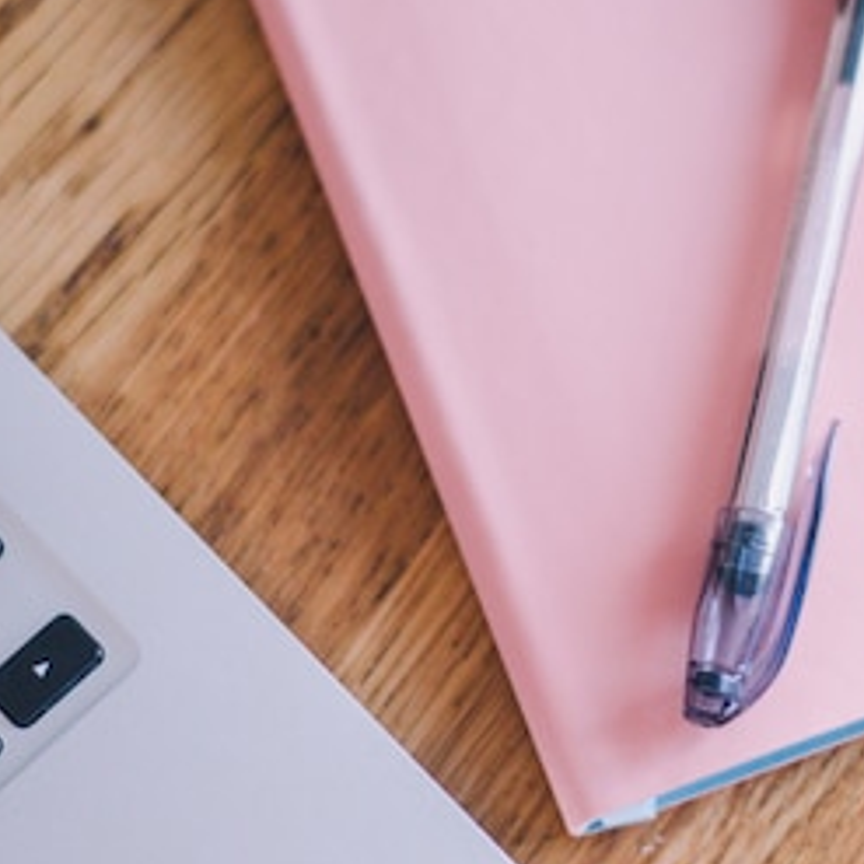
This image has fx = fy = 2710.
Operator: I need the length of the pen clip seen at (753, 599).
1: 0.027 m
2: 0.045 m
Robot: 2: 0.045 m
